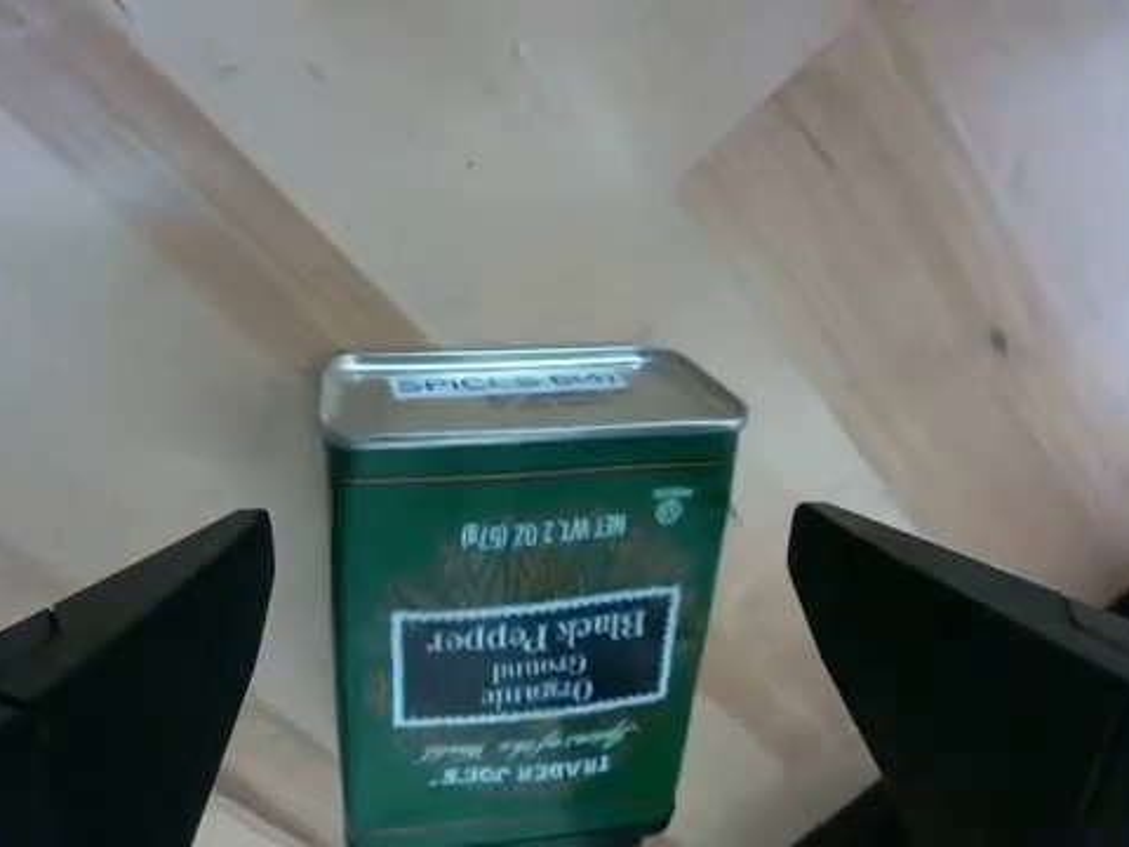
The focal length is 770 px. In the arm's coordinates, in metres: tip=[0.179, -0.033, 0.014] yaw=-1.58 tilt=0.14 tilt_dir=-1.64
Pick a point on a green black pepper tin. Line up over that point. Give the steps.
Green black pepper tin: pixel (532, 601)
Spot straight below the gripper: (551, 548)
Error right in the picture ≈ -0.003 m
Error up in the picture ≈ -0.007 m
Picture right, in the arm's axes = (cos(yaw), sin(yaw)) = (cos(-1.58), sin(-1.58)) = (-0.009, -1.000)
Picture up, in the arm's axes = (-sin(yaw), cos(yaw)) = (1.000, -0.009)
Move = error right × picture right + error up × picture up = -0.003 × (-0.009, -1.000) + (-0.007) × (1.000, -0.009) = (-0.007, 0.003) m
Target = tip + move = (0.179, -0.033) + (-0.007, 0.003) = (0.172, -0.030) m
Distance to move = √((-0.007)² + 0.003²) = 0.008 m
Lined up before the move (within 0.02 m)? 0.008 < 0.02, so yes
